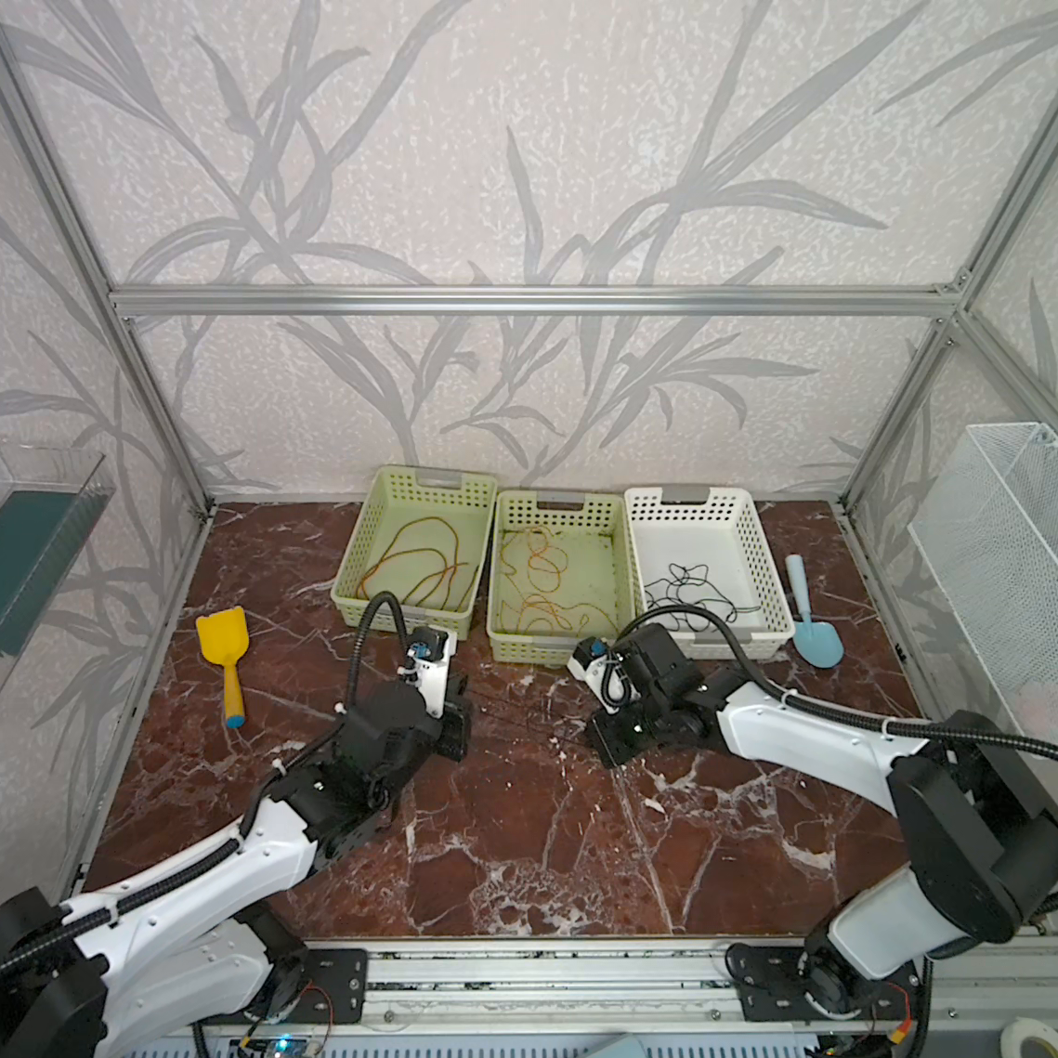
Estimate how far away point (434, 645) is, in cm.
69.4
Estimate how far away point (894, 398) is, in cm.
111.1
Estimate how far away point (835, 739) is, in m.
0.538
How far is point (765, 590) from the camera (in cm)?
105.4
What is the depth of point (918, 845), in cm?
47.6
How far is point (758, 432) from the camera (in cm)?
118.5
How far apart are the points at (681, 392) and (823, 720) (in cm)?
69.1
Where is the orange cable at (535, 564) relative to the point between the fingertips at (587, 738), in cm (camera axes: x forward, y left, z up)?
23.9, 5.5, 22.9
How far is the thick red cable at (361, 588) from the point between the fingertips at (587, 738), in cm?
43.2
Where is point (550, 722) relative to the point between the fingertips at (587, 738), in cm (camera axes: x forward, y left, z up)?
6.4, 4.4, 0.7
